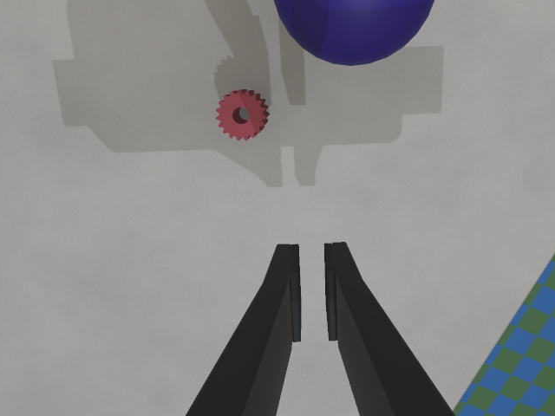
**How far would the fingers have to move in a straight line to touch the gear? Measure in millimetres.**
Approximately 79 mm

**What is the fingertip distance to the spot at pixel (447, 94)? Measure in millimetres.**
Approximately 108 mm

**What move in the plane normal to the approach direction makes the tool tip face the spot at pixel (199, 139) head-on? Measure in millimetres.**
Left by 48 mm; up by 27 mm

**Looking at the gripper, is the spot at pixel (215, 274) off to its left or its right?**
Left

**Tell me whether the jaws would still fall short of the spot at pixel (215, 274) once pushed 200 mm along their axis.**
No

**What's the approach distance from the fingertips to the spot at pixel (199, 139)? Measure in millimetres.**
Approximately 78 mm

